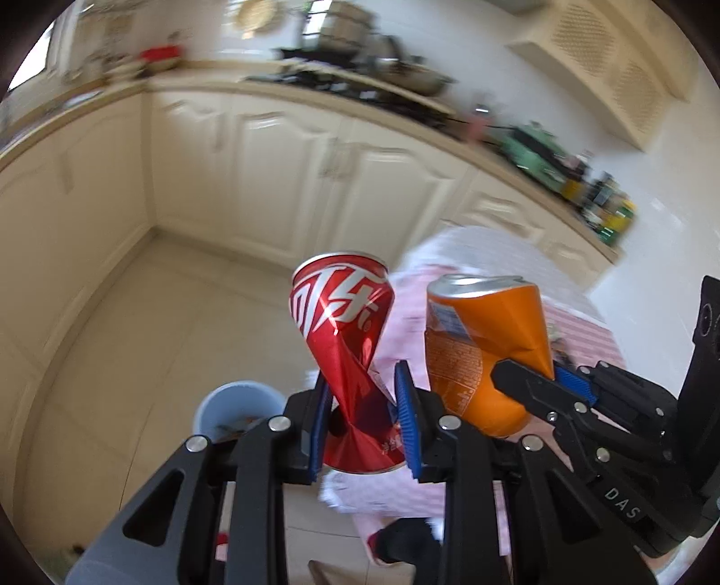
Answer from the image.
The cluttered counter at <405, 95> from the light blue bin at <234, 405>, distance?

105.8 centimetres.

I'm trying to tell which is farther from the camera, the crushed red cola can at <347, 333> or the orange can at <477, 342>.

The orange can.

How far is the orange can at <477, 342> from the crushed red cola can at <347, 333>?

7.0 centimetres.

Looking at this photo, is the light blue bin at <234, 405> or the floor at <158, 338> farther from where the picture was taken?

The floor.

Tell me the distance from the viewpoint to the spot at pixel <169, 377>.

74.3 centimetres.

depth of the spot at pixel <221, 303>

100.4 centimetres.

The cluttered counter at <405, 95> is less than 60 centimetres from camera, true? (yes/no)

No.

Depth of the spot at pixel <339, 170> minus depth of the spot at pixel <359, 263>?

67.0 centimetres.

